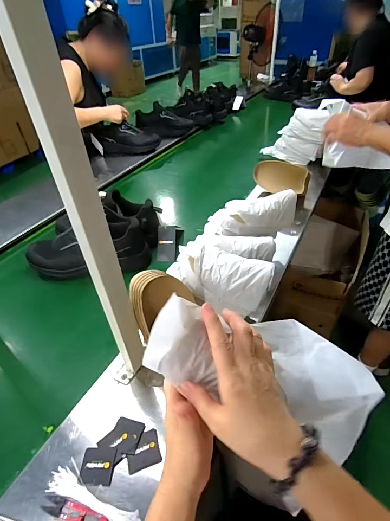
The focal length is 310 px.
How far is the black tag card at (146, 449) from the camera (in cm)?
49.1
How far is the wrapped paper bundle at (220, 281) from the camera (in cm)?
62.6
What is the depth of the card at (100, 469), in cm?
47.4
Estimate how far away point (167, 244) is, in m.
0.903
